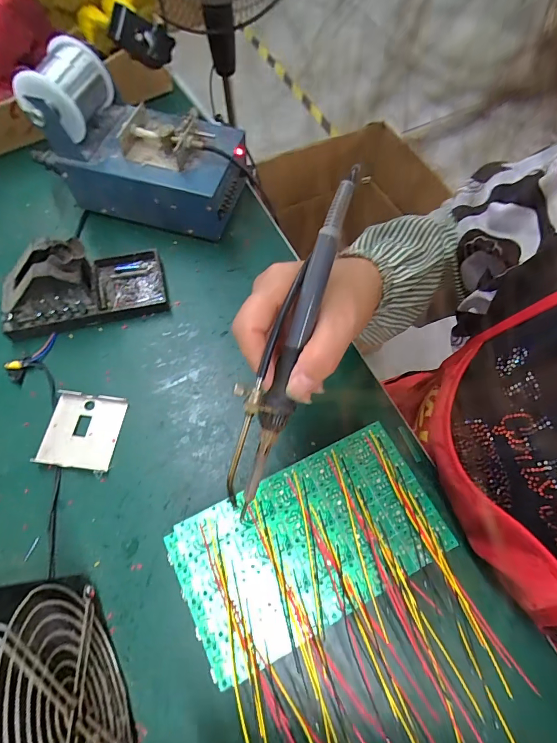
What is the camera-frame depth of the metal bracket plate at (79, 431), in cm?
35.1
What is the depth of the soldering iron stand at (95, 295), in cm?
38.4
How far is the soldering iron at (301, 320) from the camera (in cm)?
22.5
